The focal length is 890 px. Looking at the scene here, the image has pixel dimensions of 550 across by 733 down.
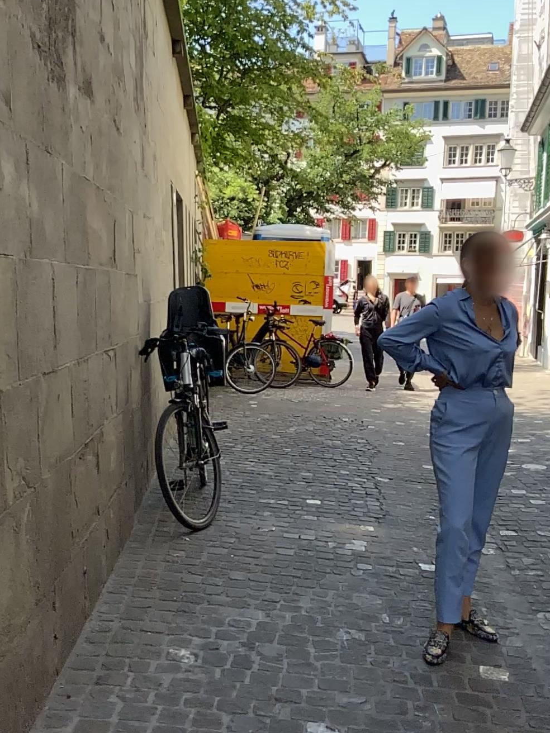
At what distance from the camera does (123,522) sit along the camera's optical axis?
179 inches

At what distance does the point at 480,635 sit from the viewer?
351cm

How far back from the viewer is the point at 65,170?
3134mm

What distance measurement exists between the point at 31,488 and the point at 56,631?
1.94 ft

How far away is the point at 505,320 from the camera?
138 inches

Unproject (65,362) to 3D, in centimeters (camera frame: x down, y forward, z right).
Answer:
(-1, 308, -73)

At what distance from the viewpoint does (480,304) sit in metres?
3.46

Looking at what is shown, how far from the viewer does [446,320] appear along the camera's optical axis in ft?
11.2

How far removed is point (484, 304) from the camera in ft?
11.4

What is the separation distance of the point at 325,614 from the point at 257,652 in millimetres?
499

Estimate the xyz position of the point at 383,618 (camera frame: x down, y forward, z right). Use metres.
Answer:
(1.02, 3.63, 0.44)

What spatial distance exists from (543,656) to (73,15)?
2975mm

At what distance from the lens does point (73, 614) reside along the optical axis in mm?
3202

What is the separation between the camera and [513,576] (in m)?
4.35

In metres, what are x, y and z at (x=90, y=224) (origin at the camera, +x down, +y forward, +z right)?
(-0.58, 3.61, -0.75)
